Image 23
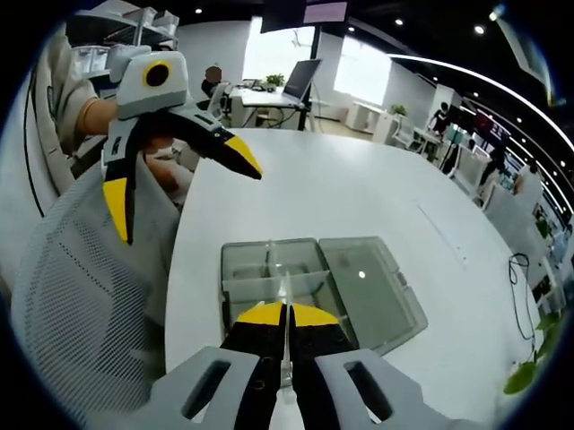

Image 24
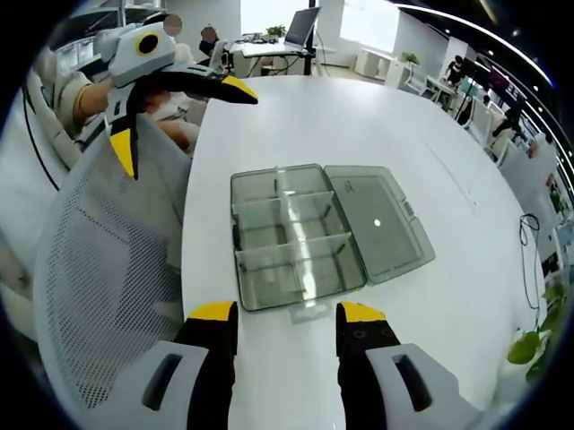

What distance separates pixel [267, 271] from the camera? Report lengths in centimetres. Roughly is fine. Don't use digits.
Twenty-one centimetres.
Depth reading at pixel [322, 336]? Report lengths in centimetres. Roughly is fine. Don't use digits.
Seventeen centimetres.
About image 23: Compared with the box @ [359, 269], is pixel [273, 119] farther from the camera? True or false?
True.
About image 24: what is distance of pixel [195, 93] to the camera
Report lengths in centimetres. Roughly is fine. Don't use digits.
Sixteen centimetres.
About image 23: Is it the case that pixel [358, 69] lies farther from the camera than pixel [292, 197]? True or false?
True.
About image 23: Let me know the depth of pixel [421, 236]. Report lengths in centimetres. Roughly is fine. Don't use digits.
Thirty-five centimetres.
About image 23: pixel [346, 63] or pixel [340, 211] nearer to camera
Pixel [340, 211].
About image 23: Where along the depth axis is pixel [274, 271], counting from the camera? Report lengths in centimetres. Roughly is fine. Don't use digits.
Twenty-five centimetres.
